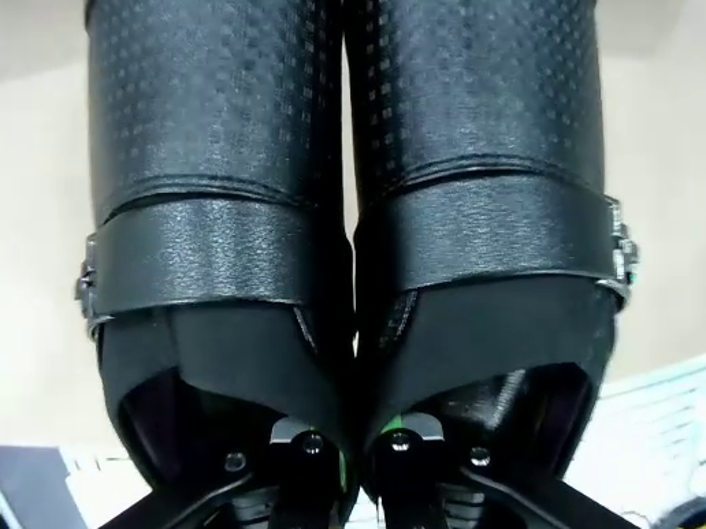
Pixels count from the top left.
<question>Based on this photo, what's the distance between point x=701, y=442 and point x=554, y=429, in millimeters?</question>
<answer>683 mm</answer>
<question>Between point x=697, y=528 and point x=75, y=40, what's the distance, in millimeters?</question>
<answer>1015 mm</answer>
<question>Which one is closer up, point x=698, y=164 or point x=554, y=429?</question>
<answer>point x=554, y=429</answer>
